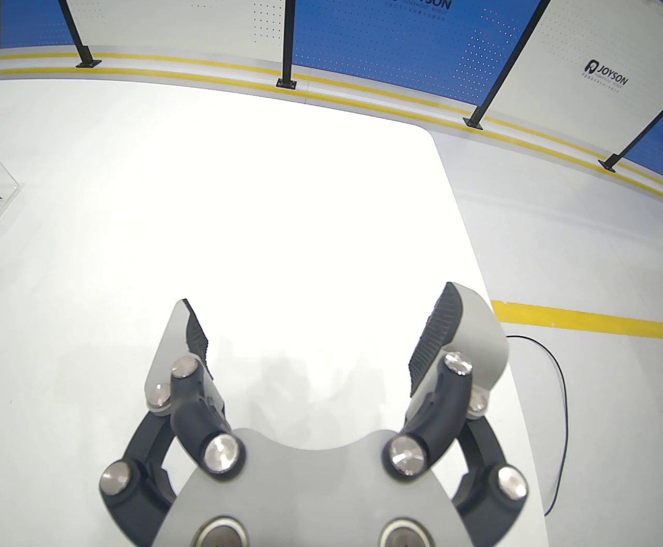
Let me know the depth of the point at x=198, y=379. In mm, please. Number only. 79
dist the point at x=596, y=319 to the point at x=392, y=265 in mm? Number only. 1502
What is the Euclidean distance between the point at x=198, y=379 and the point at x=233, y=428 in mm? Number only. 108
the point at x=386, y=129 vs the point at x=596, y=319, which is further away point at x=596, y=319
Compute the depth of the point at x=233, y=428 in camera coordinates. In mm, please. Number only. 160
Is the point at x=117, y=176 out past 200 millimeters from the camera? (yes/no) yes
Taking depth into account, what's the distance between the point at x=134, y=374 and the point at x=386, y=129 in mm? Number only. 452
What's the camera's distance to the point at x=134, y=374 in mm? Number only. 168
